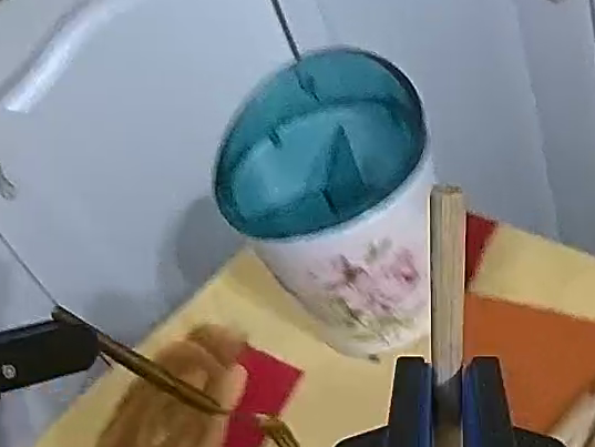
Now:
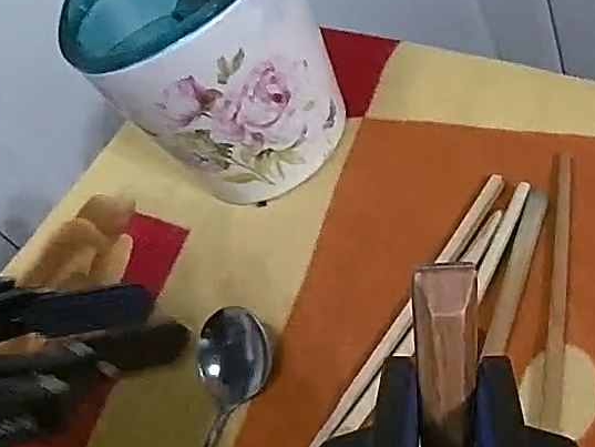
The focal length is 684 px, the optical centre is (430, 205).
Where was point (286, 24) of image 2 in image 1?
[424, 217]
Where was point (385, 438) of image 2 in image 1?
on the gripper
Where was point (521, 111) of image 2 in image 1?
out of view
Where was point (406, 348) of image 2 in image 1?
out of view
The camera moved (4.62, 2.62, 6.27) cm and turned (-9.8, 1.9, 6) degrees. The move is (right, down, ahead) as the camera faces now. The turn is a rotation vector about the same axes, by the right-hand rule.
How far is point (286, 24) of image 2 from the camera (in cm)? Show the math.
Match in image 1: (424, 217)
Lens distortion: too large to triangulate
Estimated depth ≈ 28.9 cm
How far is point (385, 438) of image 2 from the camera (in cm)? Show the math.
Match in image 1: it moves with the camera, so can't triangulate
Estimated depth ≈ 9.4 cm
